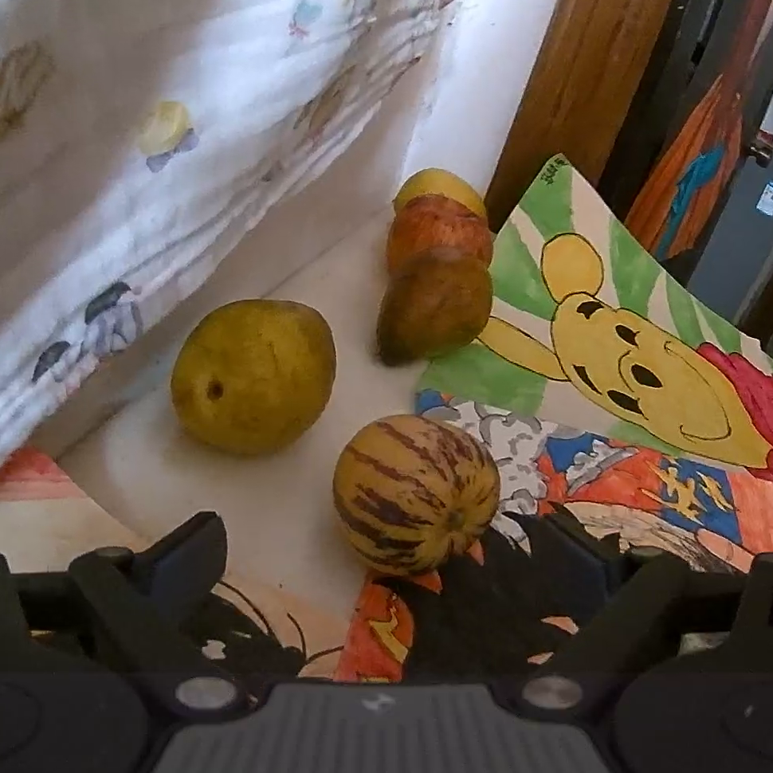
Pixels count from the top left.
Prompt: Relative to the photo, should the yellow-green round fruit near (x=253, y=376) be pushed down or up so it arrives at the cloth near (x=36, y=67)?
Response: up

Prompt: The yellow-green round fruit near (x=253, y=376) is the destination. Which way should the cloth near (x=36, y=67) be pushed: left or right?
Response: right

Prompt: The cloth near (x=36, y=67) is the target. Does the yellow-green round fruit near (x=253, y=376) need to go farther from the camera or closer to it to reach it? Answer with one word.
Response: closer

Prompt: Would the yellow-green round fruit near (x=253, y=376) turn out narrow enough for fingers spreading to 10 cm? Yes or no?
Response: Yes.

